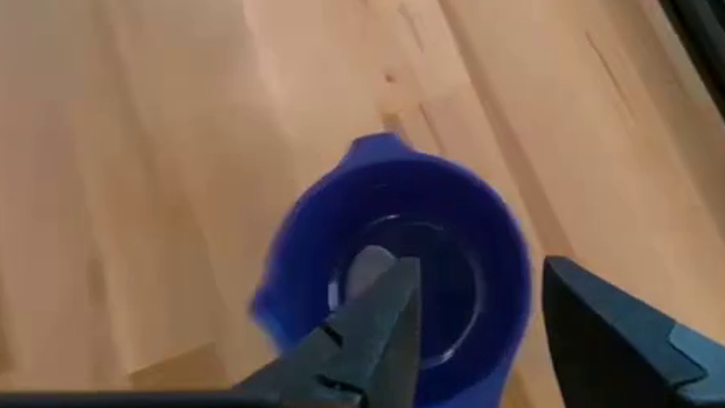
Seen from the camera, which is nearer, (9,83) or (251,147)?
(251,147)

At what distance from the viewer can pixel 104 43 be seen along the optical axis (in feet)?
0.896

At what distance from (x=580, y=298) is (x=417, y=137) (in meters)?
0.160

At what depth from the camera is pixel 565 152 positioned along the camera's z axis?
0.221 metres

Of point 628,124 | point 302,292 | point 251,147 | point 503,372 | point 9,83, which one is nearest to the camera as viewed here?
point 503,372

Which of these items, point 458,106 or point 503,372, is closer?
point 503,372

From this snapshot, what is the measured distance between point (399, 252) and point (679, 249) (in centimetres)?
11.5

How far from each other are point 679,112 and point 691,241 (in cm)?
5.7

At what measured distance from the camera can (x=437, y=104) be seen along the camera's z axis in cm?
23.6

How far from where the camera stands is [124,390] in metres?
0.239

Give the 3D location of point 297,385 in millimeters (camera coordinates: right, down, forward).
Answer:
(-7, 19, 59)

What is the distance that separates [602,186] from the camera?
0.215 m

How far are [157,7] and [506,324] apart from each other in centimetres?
22.4

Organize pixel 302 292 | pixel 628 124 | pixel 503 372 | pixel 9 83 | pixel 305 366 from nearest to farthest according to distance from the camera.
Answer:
pixel 305 366 → pixel 503 372 → pixel 302 292 → pixel 628 124 → pixel 9 83

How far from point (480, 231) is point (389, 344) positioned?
125mm

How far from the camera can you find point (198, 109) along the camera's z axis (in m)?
0.256

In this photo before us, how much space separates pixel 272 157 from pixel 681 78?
18.6 cm

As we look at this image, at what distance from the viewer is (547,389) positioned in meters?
0.203

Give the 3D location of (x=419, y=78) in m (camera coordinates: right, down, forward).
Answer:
(0.026, -0.057, 0.240)

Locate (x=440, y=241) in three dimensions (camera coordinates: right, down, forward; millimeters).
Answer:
(32, 15, 216)

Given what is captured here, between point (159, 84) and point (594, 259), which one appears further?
point (159, 84)

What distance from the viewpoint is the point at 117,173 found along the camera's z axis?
25.6 centimetres

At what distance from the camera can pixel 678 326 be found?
7.0 centimetres
